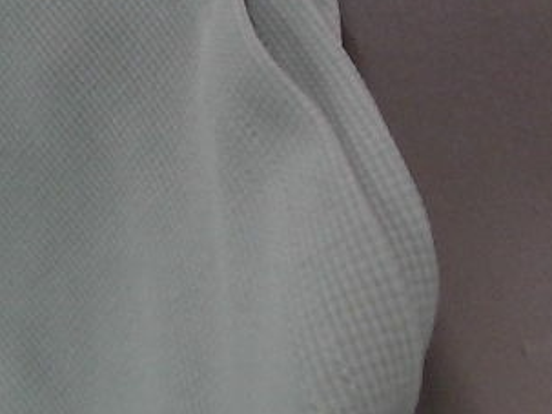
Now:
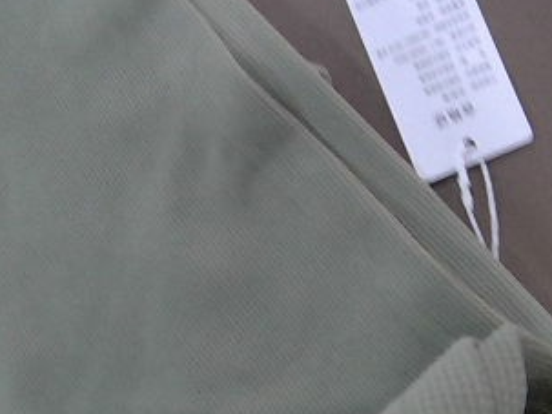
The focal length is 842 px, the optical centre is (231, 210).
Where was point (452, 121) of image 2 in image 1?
out of view
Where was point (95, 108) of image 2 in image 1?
out of view
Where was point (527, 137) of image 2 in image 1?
out of view
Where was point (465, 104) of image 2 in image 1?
out of view
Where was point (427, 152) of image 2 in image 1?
out of view
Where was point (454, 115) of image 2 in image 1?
out of view
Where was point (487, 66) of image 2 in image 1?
out of view
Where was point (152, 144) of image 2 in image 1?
out of view
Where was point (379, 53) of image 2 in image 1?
out of view
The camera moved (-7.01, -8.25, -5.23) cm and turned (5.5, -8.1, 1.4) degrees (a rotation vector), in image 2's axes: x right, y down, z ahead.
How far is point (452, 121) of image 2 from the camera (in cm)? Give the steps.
Same point in image 1: out of view, so can't triangulate
Depth by eye ≈ 28.9 cm
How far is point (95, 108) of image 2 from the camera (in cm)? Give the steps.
Same point in image 1: out of view, so can't triangulate
Depth by eye ≈ 32.5 cm
